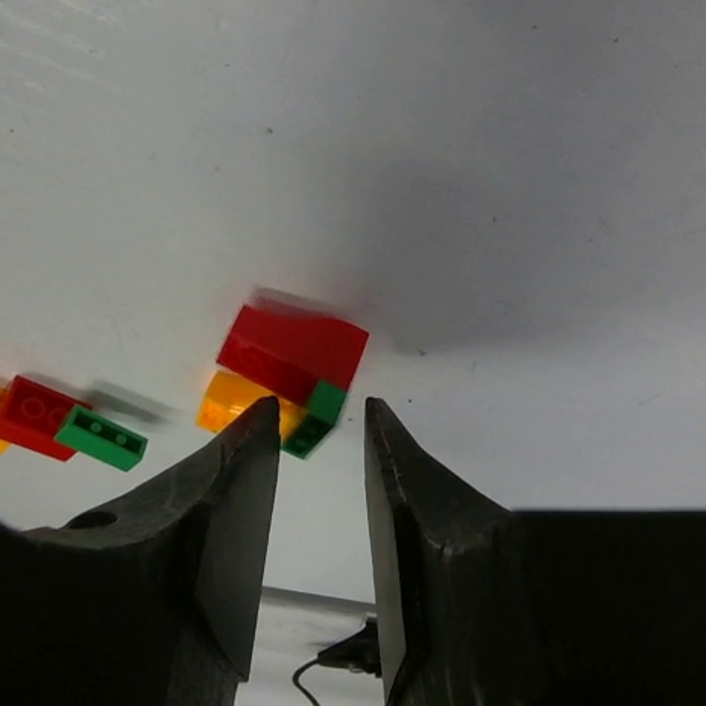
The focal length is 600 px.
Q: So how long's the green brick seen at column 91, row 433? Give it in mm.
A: The length of the green brick seen at column 91, row 433 is about 24mm.
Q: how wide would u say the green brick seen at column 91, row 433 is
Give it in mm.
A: In reality, the green brick seen at column 91, row 433 is 11mm wide.
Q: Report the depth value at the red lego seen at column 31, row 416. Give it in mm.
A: From the viewpoint of this photo, the red lego seen at column 31, row 416 is 168mm away.
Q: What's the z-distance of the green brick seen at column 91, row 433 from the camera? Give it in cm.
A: The range from the camera to the green brick seen at column 91, row 433 is 16.9cm.
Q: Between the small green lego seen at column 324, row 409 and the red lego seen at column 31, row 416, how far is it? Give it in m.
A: The distance separating the red lego seen at column 31, row 416 and the small green lego seen at column 324, row 409 is roughly 0.087m.
